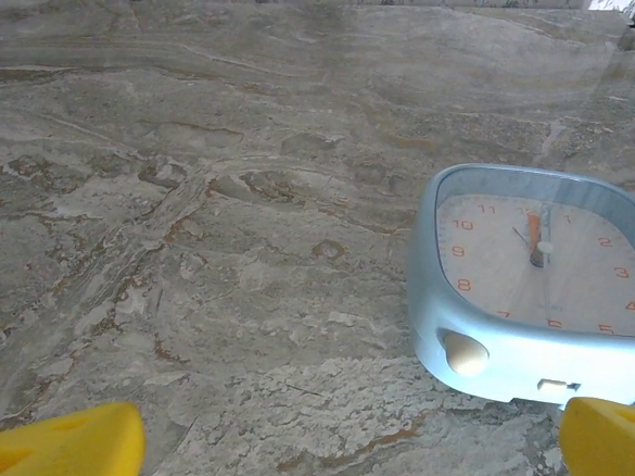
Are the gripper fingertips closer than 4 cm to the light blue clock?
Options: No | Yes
No
